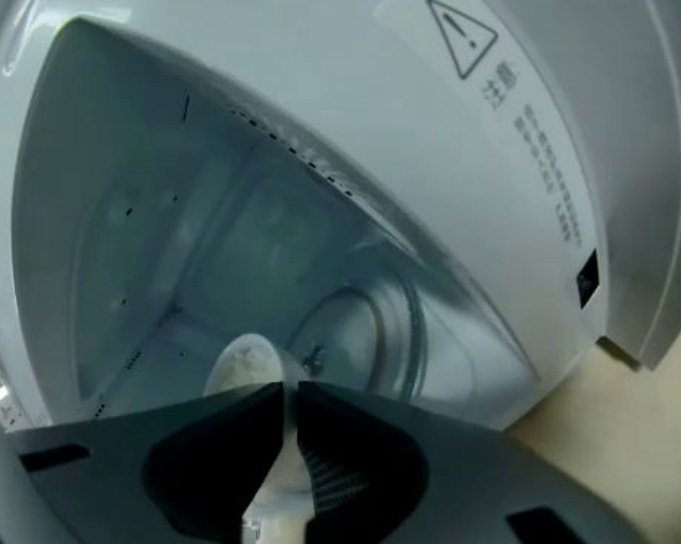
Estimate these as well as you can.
**Find the turntable. Give the pixel, then the depth in inches.**
(364,321), 8.0 inches

**Looking at this photo, what's the depth of pixel (409,318), in inches?**
6.4 inches.

